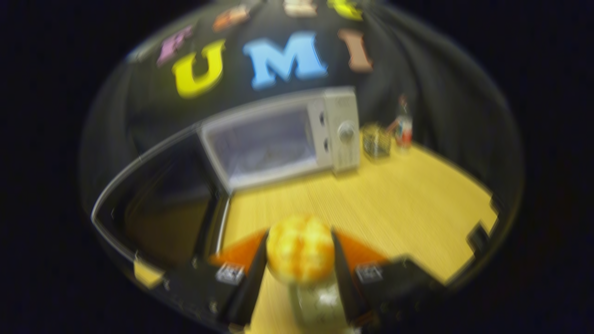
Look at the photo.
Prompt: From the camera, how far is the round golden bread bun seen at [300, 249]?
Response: ~10.0 cm.

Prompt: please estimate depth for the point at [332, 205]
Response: ~31.3 cm.

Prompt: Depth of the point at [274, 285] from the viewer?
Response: ~17.3 cm.

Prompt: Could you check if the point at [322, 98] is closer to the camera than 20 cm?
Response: No.

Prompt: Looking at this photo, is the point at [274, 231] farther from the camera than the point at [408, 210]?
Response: No.

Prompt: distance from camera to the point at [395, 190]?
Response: ~31.1 cm.

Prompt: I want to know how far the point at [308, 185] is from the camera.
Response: ~38.4 cm.

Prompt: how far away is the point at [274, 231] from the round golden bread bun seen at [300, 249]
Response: ~3.4 cm.

